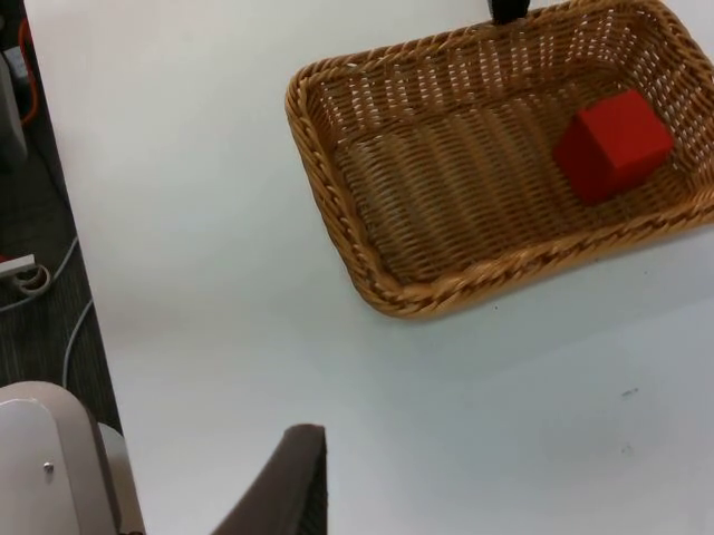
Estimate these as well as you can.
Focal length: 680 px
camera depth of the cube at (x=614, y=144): 0.444 m
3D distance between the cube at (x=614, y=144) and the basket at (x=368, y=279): 0.187 m
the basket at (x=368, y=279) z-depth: 0.403 m
